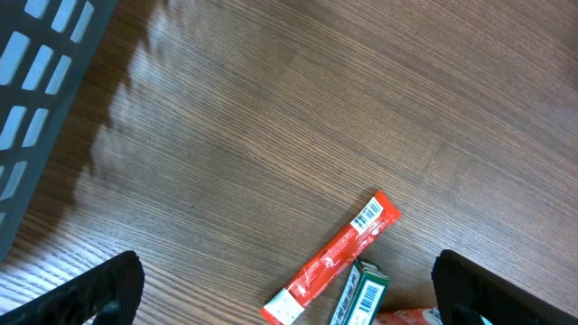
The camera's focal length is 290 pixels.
Query: If the gripper wants to steer clear of the grey basket near column 45, row 90, which way should it move laterally? Answer in JSON.
Result: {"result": "right"}
Query: to bring the grey basket near column 45, row 90 to the red stick pack near column 339, row 257, closer to camera or farther from camera? Answer in JSON.
Result: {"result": "farther"}
Query: Is the dark green box near column 362, row 293 located at a straight-line distance of at most 8.3 cm from the gripper's fingertips? Answer in JSON.
Result: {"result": false}
Query: Which way, up or down in the image, would the red stick pack near column 339, row 257 have to slide to end up at the grey basket near column 45, row 90? Answer in JSON.
Result: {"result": "up"}
Query: For the grey basket near column 45, row 90, the stationary target, which direction must the red stick pack near column 339, row 257 be moved horizontally in the image? Answer in JSON.
Result: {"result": "left"}
